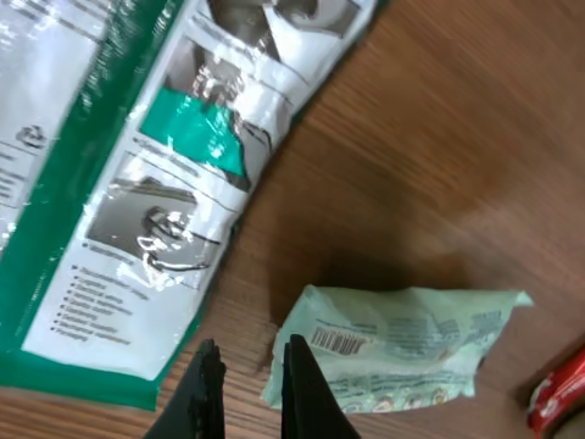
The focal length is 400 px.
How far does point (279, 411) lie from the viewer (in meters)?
0.063

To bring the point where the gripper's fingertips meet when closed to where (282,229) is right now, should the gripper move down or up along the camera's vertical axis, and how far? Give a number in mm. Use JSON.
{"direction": "up", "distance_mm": 29}

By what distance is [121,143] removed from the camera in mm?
145

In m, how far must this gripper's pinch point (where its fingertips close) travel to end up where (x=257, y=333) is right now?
0.114

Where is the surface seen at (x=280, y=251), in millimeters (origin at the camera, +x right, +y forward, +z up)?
(-6, 192, -16)

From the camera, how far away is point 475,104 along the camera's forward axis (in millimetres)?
193

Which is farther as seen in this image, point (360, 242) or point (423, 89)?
point (360, 242)

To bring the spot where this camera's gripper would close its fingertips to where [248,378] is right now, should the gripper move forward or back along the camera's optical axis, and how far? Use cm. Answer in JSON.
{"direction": "back", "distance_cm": 2.2}

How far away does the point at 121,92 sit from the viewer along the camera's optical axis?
138mm

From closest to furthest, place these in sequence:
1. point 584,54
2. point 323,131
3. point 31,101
point 31,101 → point 323,131 → point 584,54

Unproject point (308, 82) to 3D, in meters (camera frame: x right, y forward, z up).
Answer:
(0.006, 0.153, 0.053)

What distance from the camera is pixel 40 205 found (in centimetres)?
14.2

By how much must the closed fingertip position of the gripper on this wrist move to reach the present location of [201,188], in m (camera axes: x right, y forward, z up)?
(-0.028, 0.059, 0.046)

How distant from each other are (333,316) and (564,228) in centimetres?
15.8

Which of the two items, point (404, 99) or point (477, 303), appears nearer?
point (404, 99)

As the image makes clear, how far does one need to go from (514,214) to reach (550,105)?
2.26 inches

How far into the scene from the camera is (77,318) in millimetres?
160

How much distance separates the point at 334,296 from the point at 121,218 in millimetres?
96

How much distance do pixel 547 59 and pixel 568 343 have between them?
0.192 meters

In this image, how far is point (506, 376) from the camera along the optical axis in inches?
10.79

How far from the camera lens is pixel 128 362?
0.575ft

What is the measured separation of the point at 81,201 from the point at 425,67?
0.513 ft

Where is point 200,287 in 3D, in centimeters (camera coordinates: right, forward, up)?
(-4.0, 16.8, -2.9)

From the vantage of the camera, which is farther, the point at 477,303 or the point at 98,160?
the point at 477,303

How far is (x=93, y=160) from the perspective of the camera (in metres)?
0.143

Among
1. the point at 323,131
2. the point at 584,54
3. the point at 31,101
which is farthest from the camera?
the point at 584,54

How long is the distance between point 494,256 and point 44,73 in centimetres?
23.4
